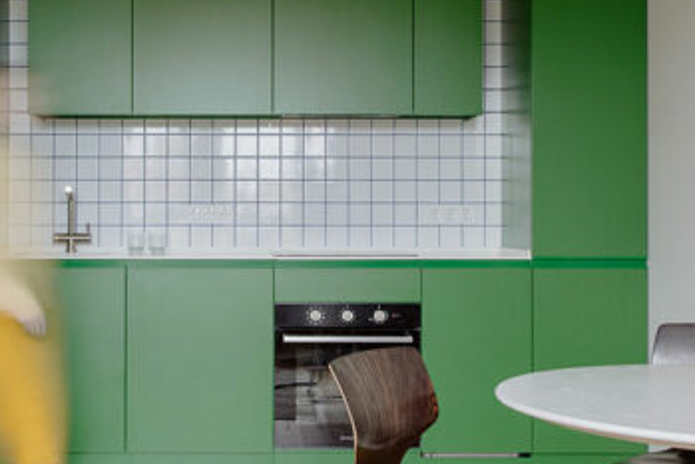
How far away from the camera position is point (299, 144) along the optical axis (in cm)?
479

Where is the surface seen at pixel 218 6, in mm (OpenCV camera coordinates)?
(-558, -969, 4401)

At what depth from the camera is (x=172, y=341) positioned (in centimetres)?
427

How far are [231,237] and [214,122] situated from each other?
0.54m

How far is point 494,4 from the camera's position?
15.8 ft

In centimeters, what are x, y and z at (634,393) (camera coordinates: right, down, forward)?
(56, 31, 205)

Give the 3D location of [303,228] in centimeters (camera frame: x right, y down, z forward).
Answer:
(-21, -2, 479)

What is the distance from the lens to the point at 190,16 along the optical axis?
4394mm

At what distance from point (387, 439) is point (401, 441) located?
83 millimetres

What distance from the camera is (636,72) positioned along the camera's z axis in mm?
4342

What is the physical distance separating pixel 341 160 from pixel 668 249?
1.51 meters

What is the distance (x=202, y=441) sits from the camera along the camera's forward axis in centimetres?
429

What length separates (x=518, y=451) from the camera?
171 inches

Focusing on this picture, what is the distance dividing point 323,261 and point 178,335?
0.68 metres

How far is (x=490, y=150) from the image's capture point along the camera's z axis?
4860 millimetres

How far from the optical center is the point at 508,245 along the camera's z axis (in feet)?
15.5

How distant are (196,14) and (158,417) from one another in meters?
1.71

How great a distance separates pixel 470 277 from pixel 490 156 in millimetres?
778
